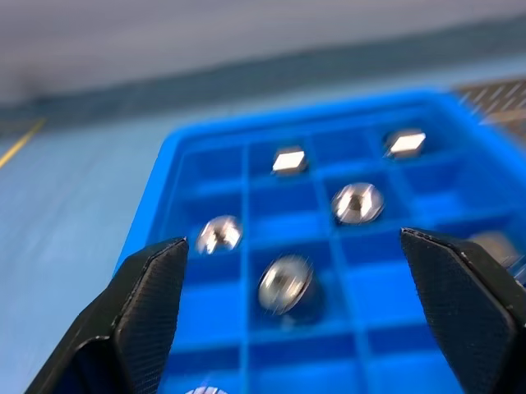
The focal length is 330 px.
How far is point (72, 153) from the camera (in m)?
0.403
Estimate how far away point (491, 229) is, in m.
0.194
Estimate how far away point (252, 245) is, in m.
0.205
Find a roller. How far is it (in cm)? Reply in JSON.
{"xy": [284, 285], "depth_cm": 18.5}
